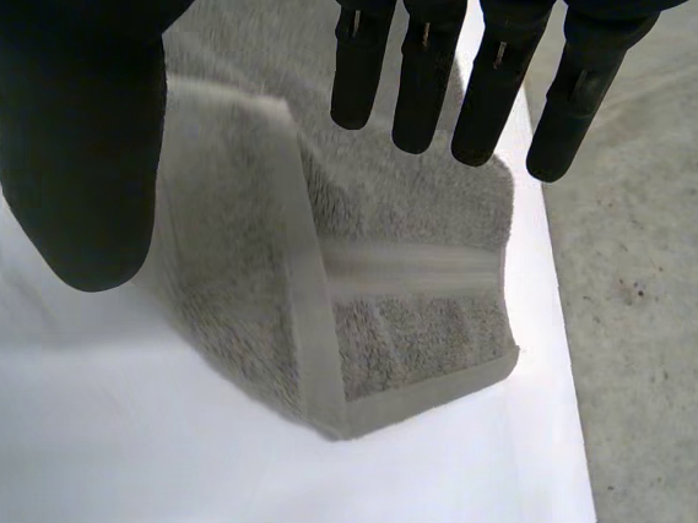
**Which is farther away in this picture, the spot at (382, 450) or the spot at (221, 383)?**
The spot at (382, 450) sits farther back.

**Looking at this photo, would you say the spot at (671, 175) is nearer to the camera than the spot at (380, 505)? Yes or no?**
No

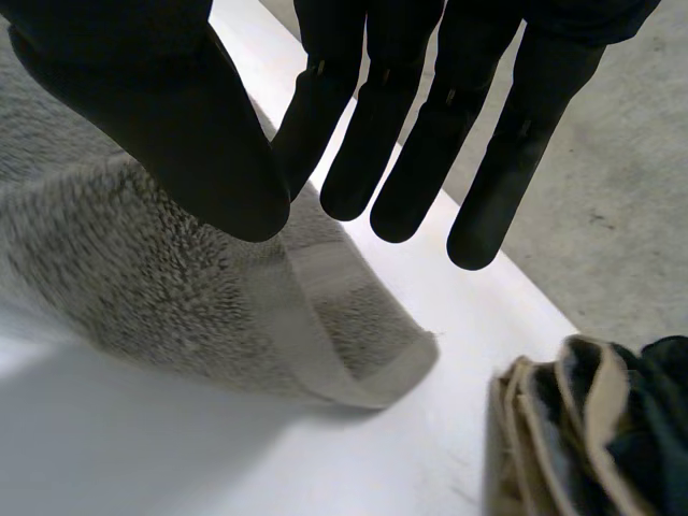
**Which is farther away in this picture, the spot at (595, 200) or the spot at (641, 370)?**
The spot at (595, 200) sits farther back.

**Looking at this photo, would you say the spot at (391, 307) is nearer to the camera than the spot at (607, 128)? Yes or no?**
Yes

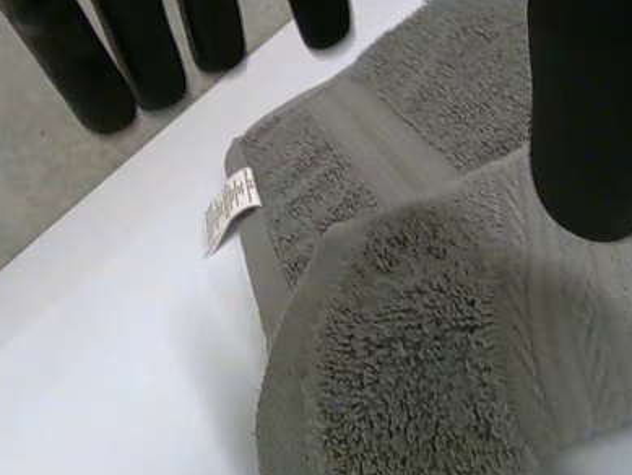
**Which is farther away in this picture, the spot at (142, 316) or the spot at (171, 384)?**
The spot at (142, 316) sits farther back.

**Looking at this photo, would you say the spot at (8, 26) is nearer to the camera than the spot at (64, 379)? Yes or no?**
No

